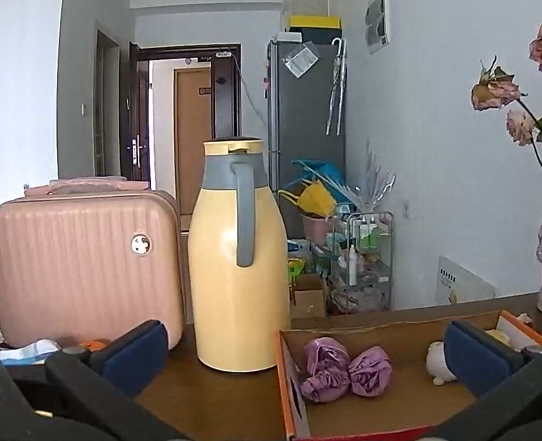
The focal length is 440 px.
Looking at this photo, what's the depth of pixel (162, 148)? That's 15.8 feet.
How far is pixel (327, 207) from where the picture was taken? Its depth is about 8.8 feet.
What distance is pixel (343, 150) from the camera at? 10.2 feet, roughly.
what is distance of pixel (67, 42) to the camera The camera is 8.3 feet from pixel (67, 42).
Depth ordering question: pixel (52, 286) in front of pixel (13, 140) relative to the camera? Yep
